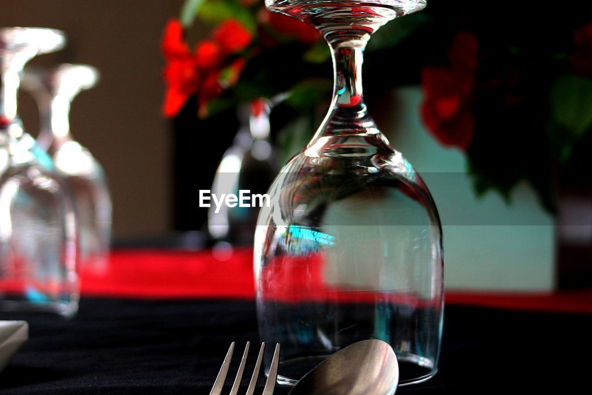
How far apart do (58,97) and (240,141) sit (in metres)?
0.42

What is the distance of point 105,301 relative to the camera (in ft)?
2.40

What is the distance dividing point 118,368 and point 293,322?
0.11 metres

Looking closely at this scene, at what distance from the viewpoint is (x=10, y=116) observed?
0.67m

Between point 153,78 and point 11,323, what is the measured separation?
241cm

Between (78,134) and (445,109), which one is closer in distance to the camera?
(445,109)

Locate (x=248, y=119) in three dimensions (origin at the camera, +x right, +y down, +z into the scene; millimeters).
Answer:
(-79, -131, 1326)

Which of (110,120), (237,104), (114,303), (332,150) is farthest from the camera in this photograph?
(110,120)

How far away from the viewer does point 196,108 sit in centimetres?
237

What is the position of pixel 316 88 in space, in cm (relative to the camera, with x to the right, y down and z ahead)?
(2, -11, 79)

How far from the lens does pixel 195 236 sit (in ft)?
4.65

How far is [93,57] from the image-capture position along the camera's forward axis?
2.82 metres

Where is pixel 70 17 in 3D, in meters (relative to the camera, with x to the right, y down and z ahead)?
(-0.80, -0.64, 2.81)

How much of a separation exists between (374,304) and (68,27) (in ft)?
8.39

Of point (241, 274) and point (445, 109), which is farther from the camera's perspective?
point (241, 274)

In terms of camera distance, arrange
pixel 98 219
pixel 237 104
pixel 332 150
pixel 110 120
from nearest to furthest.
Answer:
pixel 332 150, pixel 237 104, pixel 98 219, pixel 110 120

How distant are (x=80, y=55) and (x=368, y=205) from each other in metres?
2.55

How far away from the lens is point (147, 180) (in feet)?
9.18

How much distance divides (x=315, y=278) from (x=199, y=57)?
403mm

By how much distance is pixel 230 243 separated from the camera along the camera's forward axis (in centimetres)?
115

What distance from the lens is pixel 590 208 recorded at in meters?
0.84

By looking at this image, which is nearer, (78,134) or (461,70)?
(461,70)

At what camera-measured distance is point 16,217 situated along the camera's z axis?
75 cm
